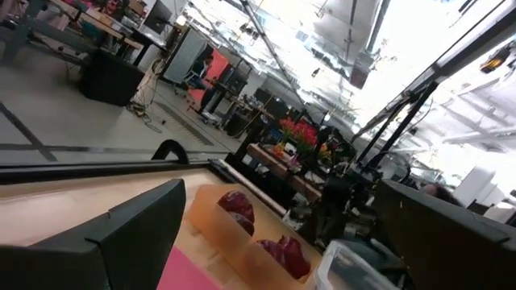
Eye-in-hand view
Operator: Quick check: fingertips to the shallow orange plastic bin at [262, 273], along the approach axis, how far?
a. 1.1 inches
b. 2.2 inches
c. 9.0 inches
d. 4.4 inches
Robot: c
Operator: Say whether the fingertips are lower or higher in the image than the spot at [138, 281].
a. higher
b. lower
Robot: a
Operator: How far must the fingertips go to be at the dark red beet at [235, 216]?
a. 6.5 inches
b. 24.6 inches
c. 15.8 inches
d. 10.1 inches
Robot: c
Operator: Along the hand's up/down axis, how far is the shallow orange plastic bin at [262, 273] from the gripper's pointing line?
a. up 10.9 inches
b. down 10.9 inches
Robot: b
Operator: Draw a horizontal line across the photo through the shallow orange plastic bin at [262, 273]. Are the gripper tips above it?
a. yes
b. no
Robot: a
